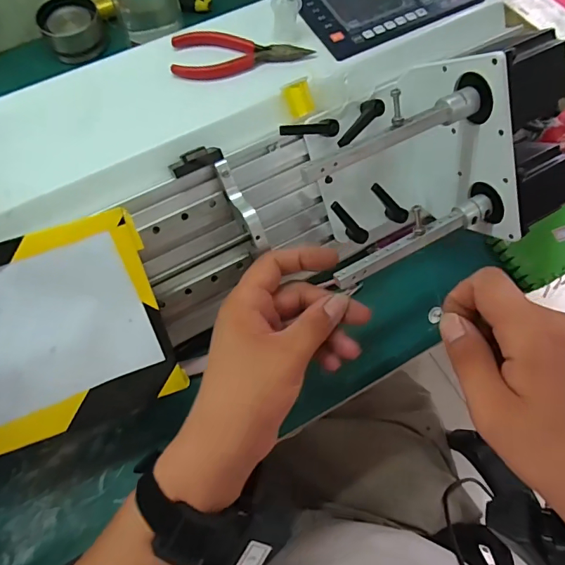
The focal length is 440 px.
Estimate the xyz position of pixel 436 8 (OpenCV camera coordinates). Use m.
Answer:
(0.146, -0.260, 0.413)

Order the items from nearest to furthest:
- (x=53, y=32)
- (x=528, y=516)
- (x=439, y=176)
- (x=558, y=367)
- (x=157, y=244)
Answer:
(x=558, y=367), (x=528, y=516), (x=157, y=244), (x=439, y=176), (x=53, y=32)

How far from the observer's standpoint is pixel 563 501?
0.785 ft

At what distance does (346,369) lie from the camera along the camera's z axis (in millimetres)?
426

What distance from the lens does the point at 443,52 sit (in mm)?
392

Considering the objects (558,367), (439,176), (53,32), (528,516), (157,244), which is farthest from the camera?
(53,32)

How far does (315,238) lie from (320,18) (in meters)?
0.205

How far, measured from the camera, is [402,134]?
301 mm

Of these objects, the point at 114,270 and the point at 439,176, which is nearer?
the point at 114,270

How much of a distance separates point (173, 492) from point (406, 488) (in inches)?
14.19

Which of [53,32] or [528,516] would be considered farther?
[53,32]

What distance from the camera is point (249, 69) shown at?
1.259 feet

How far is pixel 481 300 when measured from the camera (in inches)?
10.42

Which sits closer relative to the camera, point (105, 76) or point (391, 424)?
point (105, 76)

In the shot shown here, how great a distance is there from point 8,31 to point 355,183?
0.507 metres

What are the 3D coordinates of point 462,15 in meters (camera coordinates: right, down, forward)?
(0.170, -0.253, 0.413)

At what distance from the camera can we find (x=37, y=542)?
0.364 meters

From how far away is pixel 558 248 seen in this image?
0.463 meters

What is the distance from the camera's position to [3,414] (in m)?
0.320

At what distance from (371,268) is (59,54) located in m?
0.504

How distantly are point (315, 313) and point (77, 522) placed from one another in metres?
0.269

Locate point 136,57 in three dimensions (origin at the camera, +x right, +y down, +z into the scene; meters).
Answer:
(-0.131, -0.201, 0.390)

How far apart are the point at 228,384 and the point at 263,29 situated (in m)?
0.316
